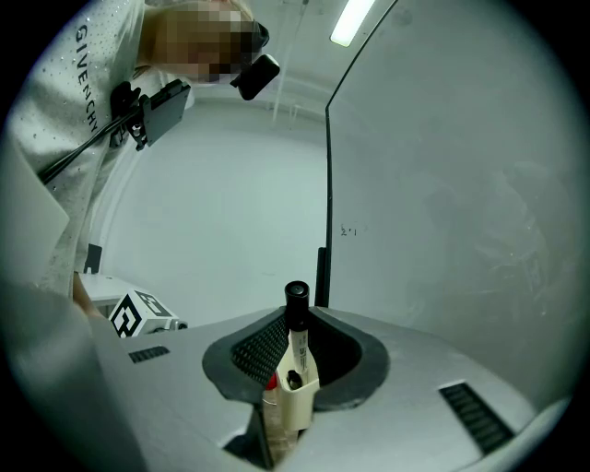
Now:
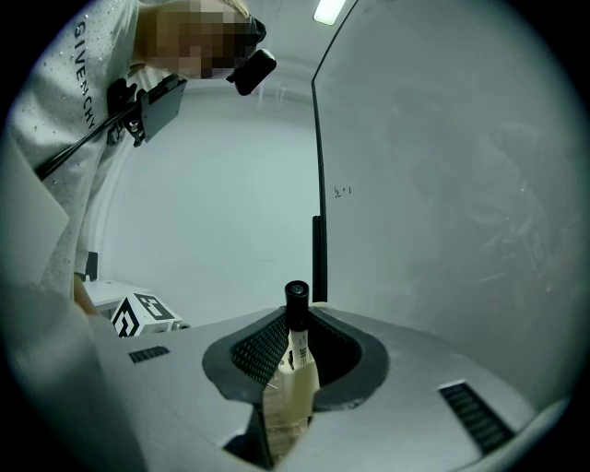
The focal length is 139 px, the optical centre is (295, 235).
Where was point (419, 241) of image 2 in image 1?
[409, 294]
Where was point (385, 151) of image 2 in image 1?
[391, 205]
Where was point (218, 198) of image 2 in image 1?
[228, 209]
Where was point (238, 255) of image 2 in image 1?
[241, 267]
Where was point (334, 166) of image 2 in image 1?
[342, 204]
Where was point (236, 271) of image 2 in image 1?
[238, 282]
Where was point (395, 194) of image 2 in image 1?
[394, 248]
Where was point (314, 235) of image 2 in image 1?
[319, 264]
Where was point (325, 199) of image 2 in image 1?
[332, 233]
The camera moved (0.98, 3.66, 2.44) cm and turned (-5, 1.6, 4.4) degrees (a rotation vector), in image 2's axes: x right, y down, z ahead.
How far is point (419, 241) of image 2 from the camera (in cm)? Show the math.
In image 1: (409, 294)
Lens distortion: too large to triangulate
Depth ≈ 9.8 cm
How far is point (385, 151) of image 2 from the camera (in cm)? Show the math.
In image 1: (391, 205)
Lens distortion: too large to triangulate
Depth ≈ 13.2 cm
